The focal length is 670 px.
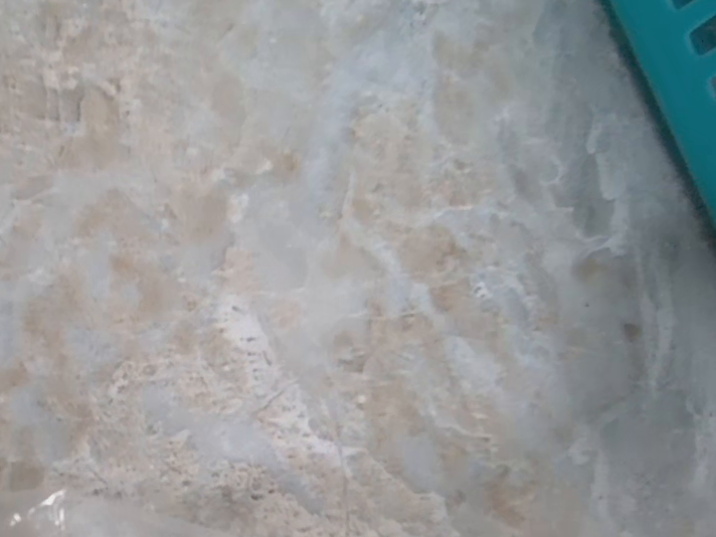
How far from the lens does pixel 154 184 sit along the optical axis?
11.6cm

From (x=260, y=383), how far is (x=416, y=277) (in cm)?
4.2

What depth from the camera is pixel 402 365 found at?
0.136 meters

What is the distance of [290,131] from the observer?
0.136 metres

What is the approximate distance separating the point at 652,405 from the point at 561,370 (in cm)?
2.7

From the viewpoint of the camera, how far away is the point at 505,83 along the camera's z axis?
0.174 metres

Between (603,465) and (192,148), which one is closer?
(192,148)

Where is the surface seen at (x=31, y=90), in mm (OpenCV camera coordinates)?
(-54, -28, 108)

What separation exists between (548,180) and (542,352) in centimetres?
3.8

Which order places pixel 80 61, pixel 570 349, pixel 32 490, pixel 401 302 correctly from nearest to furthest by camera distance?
pixel 32 490 < pixel 80 61 < pixel 401 302 < pixel 570 349

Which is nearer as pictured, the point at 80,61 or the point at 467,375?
the point at 80,61

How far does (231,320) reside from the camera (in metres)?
0.117

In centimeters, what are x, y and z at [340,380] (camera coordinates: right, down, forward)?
(-0.4, 2.0, 12.7)

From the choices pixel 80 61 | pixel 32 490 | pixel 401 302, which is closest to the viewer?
pixel 32 490

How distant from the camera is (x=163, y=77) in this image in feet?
0.404

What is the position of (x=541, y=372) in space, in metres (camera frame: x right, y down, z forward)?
(0.037, 0.022, 0.157)

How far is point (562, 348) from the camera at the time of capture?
16.2 cm

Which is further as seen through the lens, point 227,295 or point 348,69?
point 348,69

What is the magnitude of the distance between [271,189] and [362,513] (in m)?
0.059

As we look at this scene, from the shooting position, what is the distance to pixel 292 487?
114 millimetres

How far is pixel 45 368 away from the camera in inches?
3.73

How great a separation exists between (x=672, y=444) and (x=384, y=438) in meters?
0.079

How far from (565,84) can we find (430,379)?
81mm
